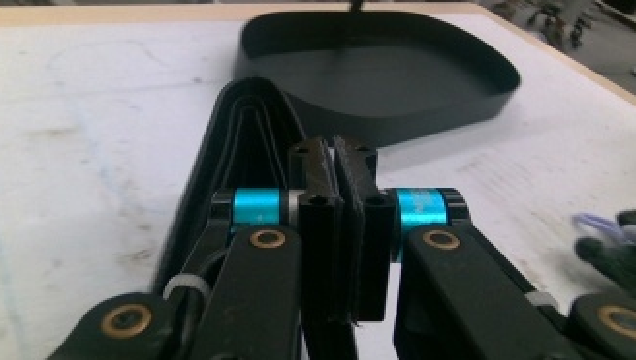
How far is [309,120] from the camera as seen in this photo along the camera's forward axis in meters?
0.282

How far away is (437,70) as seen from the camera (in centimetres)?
45.1

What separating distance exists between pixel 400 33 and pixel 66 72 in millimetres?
335

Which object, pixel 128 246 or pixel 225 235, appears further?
pixel 128 246

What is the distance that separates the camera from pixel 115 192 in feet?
0.703

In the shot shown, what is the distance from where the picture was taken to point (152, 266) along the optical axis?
19.1 centimetres

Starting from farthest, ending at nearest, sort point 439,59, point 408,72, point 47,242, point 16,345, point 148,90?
1. point 439,59
2. point 408,72
3. point 148,90
4. point 47,242
5. point 16,345

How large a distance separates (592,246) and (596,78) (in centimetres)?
42.5

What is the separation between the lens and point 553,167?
0.371 metres

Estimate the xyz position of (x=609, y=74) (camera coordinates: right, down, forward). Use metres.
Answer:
(1.896, -0.691, 2.838)

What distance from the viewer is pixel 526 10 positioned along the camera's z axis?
3.055 m

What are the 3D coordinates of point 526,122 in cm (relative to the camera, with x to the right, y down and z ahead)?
(20.1, -5.6, 41.9)

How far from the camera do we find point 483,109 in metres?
0.375

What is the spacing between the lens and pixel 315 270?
0.284 feet

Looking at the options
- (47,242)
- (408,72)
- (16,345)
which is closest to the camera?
(16,345)

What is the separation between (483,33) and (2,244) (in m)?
0.601

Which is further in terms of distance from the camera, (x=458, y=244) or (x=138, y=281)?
(x=138, y=281)

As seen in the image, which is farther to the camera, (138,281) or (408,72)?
(408,72)

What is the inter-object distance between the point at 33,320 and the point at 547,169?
14.65 inches

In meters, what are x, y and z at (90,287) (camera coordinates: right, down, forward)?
(-0.098, 0.046, 0.175)

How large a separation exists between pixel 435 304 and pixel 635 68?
3.842m

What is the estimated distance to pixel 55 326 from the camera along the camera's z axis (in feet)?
0.524

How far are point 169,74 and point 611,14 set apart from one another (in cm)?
464.3
